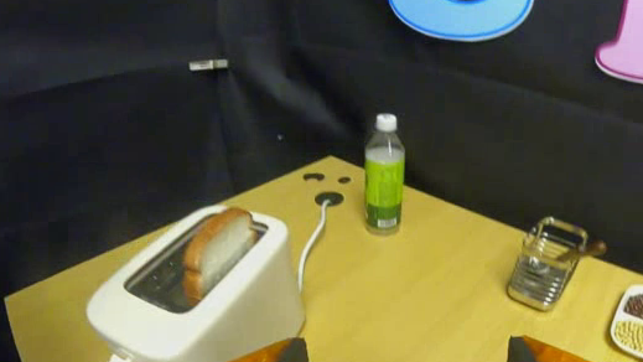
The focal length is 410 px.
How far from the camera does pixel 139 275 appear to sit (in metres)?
0.35

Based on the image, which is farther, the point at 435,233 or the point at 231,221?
the point at 435,233

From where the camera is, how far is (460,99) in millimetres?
668

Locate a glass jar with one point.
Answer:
(545, 263)

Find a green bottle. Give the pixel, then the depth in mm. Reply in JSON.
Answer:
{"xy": [384, 174], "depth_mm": 621}

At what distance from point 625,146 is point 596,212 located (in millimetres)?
139

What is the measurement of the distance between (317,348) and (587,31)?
0.62 m

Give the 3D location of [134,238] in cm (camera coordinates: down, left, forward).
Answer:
(17.3, 52.4, 102.8)

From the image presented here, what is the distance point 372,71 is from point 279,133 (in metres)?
0.38

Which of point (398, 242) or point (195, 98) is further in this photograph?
point (195, 98)

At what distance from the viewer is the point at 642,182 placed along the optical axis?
0.47 meters

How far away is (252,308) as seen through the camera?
35.3cm

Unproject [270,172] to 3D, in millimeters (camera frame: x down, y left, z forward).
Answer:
(-26, 146, 1145)

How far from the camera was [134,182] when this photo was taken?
0.99 meters

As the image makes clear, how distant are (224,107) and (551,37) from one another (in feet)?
2.78

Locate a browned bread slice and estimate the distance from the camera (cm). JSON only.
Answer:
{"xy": [216, 249], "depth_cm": 33.7}

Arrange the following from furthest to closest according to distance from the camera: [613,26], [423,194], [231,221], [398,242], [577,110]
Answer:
[423,194]
[398,242]
[577,110]
[613,26]
[231,221]

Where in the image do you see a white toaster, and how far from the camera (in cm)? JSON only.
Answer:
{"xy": [200, 315], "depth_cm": 30.0}

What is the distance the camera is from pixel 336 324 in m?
0.48

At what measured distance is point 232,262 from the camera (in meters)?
0.36

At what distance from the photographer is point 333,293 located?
21.13 inches
